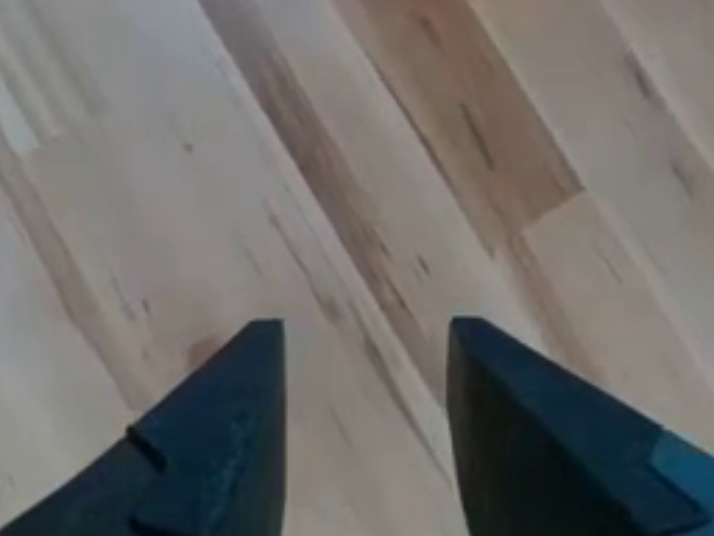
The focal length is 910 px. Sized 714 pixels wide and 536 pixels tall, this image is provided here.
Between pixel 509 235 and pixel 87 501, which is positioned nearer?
pixel 87 501

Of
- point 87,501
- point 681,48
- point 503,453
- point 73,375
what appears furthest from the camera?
point 681,48

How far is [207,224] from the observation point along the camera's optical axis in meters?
0.331

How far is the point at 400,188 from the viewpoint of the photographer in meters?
0.336

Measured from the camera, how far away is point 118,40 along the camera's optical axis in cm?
33.3

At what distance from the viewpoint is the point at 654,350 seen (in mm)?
339

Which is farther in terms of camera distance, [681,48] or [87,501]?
[681,48]

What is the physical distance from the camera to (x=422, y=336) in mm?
333

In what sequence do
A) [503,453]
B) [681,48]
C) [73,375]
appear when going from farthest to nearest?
[681,48] > [73,375] > [503,453]

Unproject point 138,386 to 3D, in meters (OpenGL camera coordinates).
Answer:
(-0.079, -0.042, -0.325)

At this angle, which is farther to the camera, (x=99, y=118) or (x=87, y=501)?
(x=99, y=118)

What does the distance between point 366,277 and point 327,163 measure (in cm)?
4.5

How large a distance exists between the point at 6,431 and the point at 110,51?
144mm

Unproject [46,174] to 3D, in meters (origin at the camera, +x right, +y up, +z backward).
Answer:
(-0.116, 0.035, -0.328)

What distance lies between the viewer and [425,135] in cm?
33.8

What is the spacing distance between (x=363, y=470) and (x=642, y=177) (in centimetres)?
14.8

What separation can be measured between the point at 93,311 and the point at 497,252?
5.87 inches

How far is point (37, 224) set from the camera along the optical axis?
1.072 feet

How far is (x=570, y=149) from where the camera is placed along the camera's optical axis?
0.341 meters

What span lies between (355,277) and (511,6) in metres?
0.119

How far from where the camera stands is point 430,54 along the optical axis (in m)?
0.340

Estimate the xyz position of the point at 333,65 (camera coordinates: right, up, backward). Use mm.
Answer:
(-9, 76, -338)

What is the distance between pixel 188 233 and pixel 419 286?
0.285 feet
